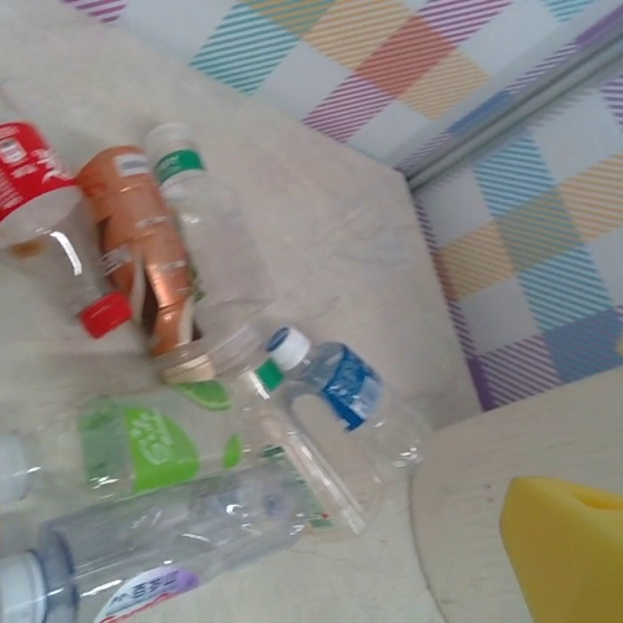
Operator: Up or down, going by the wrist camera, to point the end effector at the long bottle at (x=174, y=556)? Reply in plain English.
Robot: Should be down.
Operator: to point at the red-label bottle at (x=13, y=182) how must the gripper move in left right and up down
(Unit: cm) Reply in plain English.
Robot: Shift it 12.4 centimetres to the left and 1.6 centimetres up.
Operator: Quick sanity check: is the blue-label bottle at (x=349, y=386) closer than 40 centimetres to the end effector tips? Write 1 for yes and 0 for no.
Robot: 1
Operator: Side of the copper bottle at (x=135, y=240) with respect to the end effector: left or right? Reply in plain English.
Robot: From what I can see, left.
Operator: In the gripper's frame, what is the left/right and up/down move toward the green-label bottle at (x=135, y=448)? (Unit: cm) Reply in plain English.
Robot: The in-plane displacement from the gripper axis to the green-label bottle at (x=135, y=448) amounts to 5.4 centimetres to the left and 10.3 centimetres down.
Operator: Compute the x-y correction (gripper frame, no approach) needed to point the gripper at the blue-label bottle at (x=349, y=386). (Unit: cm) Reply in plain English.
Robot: The sideways and vertical offset from the gripper's axis to the blue-label bottle at (x=349, y=386) is 8.1 centimetres to the right and 14.6 centimetres down.
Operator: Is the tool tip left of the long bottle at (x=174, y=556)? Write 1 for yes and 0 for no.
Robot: 0
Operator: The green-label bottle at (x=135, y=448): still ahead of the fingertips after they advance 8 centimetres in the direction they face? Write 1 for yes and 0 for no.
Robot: 1
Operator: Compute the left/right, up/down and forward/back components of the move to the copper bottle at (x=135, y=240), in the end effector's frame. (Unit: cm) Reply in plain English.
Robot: The TCP reaches the copper bottle at (x=135, y=240) after a tool-frame translation of 6.7 centimetres to the left, 2.7 centimetres down and 24.0 centimetres forward.
